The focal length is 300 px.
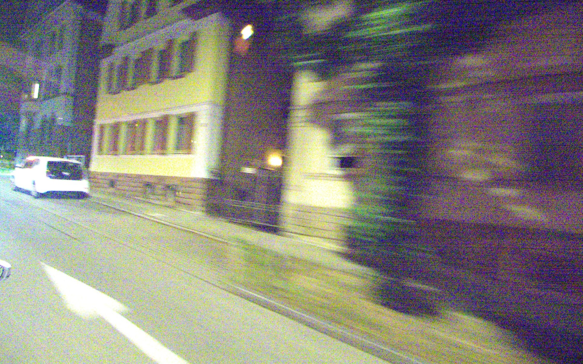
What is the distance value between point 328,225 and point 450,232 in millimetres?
2792

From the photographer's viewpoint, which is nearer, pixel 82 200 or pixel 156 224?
pixel 156 224

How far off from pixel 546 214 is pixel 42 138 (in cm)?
2722

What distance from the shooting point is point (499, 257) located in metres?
5.65

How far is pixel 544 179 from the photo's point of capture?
215 inches

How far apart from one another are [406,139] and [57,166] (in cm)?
1252

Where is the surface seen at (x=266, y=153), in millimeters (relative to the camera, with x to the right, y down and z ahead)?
(-1190, -1595, 13546)

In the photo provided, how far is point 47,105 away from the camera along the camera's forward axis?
20.8 m

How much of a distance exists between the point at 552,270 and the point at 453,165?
97.0 inches

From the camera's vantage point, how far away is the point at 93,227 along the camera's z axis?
7.39m

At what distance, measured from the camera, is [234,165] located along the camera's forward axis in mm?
11959

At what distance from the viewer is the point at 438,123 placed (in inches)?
146

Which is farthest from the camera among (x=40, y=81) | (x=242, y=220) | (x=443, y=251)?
(x=40, y=81)

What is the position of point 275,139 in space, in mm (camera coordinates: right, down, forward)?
(-796, -2285, 14057)

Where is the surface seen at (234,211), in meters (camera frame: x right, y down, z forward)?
(-2.31, 0.83, 11.82)

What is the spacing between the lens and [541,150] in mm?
5551

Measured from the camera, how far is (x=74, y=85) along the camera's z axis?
19.4 m

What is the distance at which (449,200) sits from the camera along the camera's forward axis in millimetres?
6231

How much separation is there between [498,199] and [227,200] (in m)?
7.58

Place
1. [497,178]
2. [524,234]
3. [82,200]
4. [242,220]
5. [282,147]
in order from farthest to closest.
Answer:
[282,147] > [82,200] > [242,220] > [497,178] > [524,234]

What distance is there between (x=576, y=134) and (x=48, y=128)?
86.9 ft

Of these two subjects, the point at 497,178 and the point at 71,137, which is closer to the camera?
the point at 497,178

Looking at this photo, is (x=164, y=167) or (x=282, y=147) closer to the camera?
(x=164, y=167)
